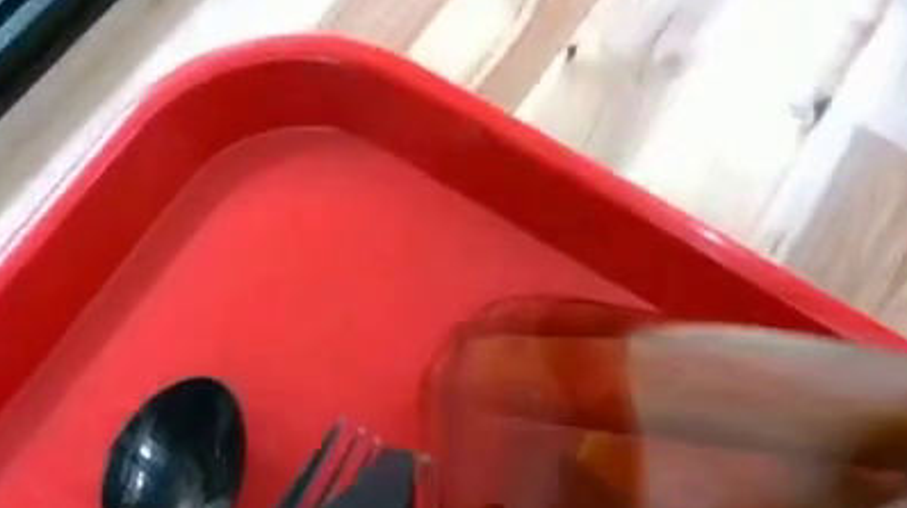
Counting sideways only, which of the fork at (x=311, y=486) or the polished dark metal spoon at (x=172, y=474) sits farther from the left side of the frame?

The fork

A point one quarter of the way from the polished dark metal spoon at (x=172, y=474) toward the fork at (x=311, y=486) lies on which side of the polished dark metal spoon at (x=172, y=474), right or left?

Right

